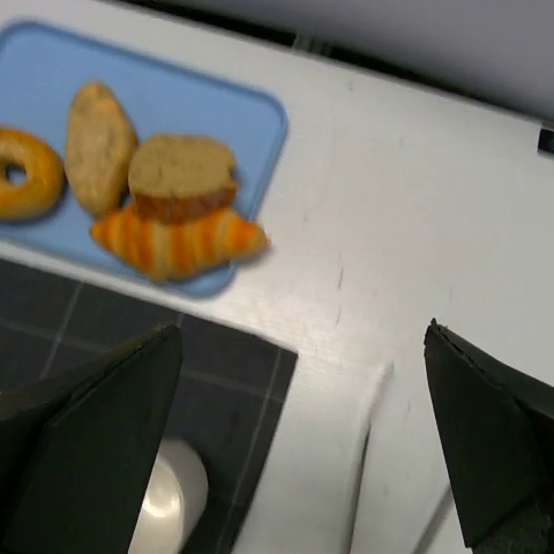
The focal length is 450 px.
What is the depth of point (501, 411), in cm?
8.8
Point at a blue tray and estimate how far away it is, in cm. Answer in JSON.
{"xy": [36, 64], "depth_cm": 45.5}
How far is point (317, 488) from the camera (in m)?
0.377
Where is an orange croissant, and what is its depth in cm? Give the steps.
Position in the image: (164, 251)
Endpoints: (94, 240), (264, 248)
Size in pixels = √((264 − 94)² + (248 − 240)²) = 170 px
Real size ≈ 15.0 cm
Depth = focal length × real size / size in pixels = 450 × 15.0 / 170 = 39.7 cm
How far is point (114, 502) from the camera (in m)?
0.101
